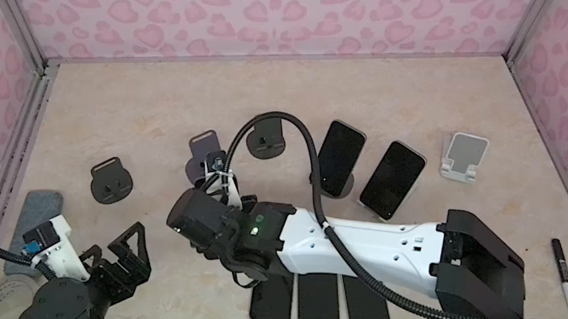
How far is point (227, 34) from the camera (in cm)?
120.5
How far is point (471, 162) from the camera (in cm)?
98.8
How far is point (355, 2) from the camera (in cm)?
114.7
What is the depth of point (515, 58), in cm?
124.5
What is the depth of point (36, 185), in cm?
100.8
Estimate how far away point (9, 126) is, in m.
1.138
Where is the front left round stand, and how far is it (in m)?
(110, 183), 0.961 m
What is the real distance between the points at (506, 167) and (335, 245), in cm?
66.6
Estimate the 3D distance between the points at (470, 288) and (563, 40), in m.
0.864
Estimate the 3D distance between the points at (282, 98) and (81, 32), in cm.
50.6
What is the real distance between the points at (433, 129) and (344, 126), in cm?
30.2
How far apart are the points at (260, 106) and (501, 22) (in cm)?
62.2
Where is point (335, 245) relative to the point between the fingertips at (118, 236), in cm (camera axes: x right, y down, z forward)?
28.6, -4.4, -19.6
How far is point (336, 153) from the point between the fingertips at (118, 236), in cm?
41.7
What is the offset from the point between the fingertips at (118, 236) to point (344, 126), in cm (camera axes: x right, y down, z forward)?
36.7, -15.4, 17.5
